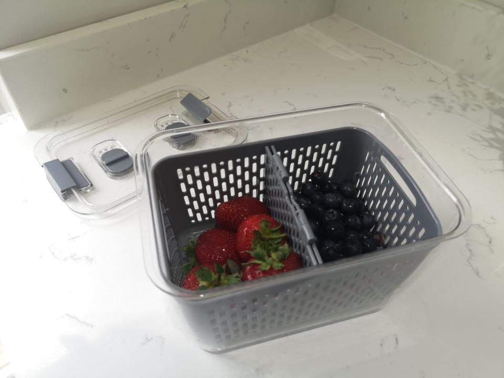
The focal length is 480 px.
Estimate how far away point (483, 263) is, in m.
0.36
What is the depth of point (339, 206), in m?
0.35
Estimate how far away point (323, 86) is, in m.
0.50
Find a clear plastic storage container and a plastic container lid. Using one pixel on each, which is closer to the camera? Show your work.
Clear plastic storage container: at (272, 181), depth ≈ 35.0 cm
Plastic container lid: at (121, 143), depth ≈ 43.0 cm
Depths: 35.0 < 43.0
Closer: clear plastic storage container
